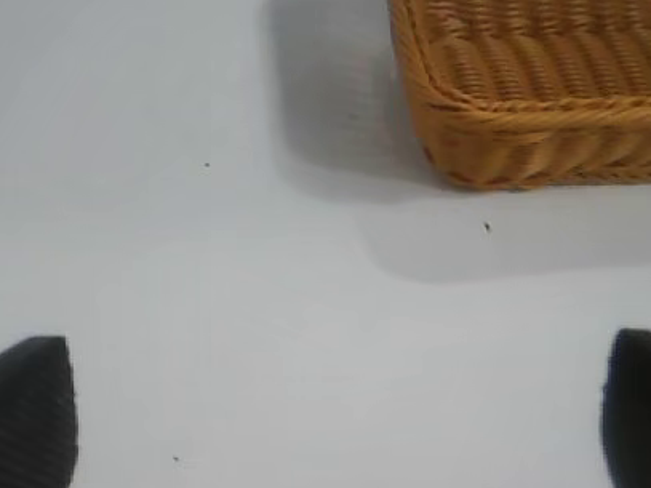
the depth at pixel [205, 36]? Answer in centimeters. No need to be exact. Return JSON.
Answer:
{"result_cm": 55}
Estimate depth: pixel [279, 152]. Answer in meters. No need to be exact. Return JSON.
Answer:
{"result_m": 0.49}
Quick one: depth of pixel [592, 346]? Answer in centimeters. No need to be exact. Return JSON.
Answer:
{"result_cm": 42}
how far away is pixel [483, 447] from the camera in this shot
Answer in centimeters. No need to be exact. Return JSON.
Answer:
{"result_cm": 38}
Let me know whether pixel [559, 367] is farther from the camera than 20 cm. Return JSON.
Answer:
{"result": true}
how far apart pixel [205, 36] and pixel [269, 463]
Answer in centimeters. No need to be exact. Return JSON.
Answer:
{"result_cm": 30}
